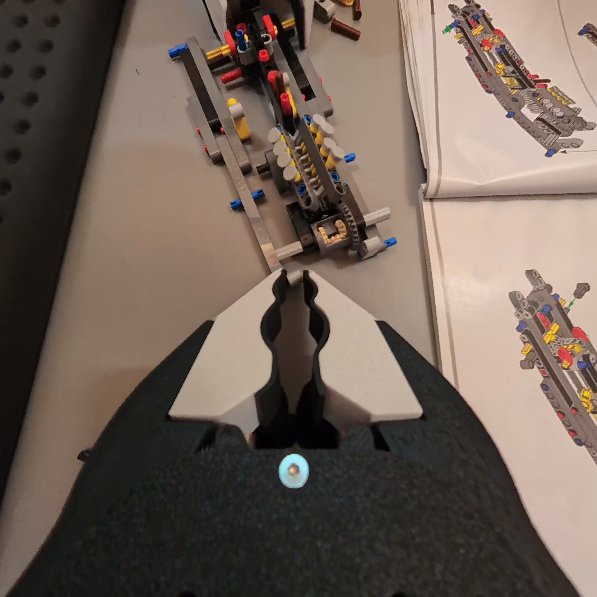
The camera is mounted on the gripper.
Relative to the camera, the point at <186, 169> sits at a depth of 178 millimeters.
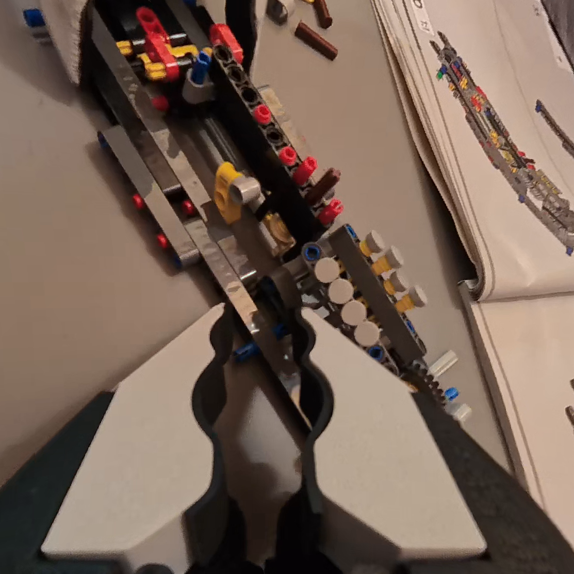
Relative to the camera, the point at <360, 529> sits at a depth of 61 millimeters.
